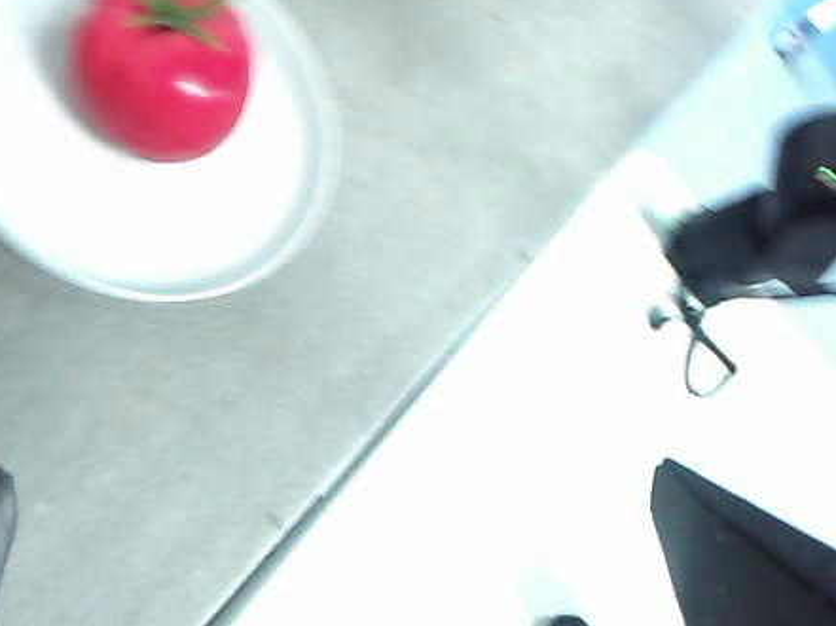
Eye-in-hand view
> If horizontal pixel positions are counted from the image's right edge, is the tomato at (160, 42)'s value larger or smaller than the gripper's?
larger
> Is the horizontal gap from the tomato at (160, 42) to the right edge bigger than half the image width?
yes
